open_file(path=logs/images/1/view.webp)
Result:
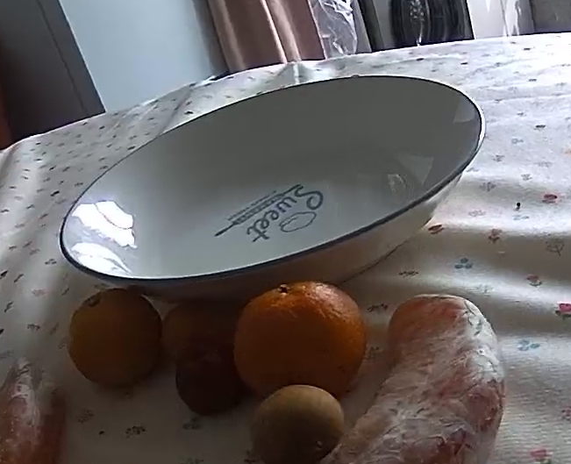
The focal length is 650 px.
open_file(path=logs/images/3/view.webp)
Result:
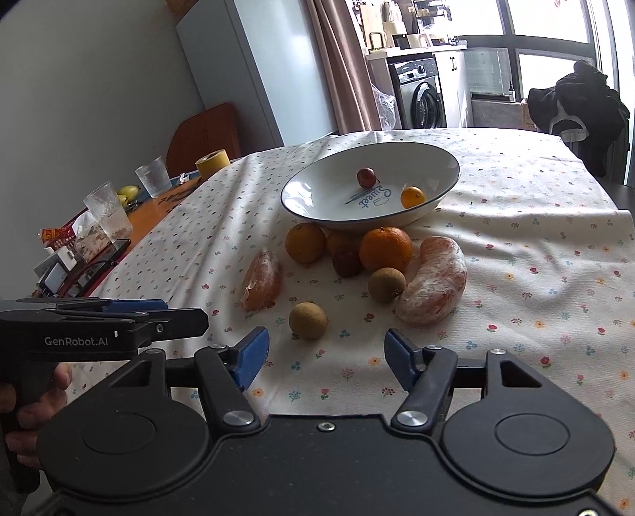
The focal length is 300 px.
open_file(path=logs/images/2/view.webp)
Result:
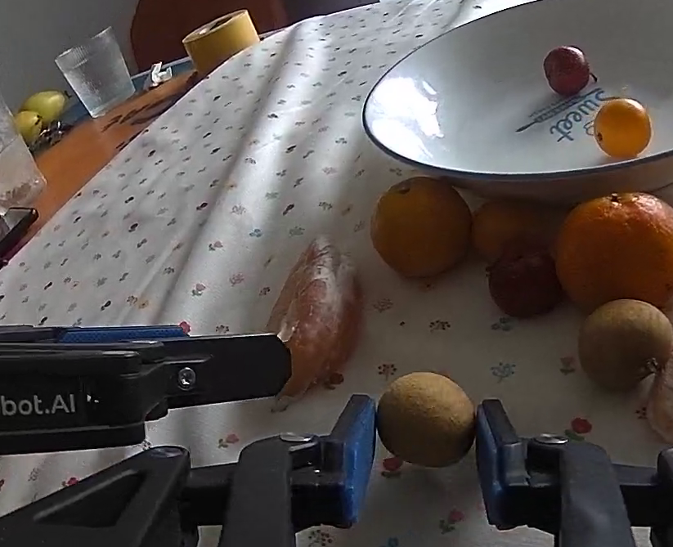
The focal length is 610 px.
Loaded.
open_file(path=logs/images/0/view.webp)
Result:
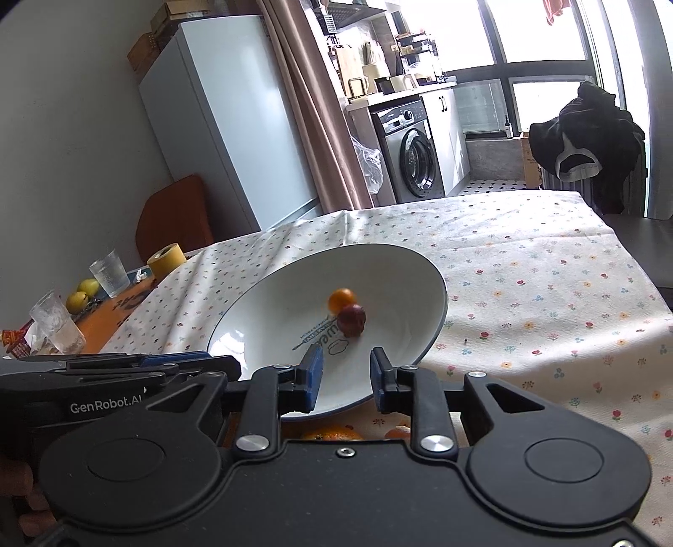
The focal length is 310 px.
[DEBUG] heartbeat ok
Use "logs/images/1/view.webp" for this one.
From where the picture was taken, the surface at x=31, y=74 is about 116 cm away.
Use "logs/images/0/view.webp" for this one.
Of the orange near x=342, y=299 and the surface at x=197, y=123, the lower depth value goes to the orange near x=342, y=299.
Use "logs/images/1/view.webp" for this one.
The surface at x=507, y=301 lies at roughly 23 cm from the camera.
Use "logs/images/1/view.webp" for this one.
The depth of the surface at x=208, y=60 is 132 cm.
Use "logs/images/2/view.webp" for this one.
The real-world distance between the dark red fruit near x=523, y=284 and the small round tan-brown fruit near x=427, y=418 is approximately 8 cm.
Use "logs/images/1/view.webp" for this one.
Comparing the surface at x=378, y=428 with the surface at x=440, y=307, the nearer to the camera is the surface at x=378, y=428.
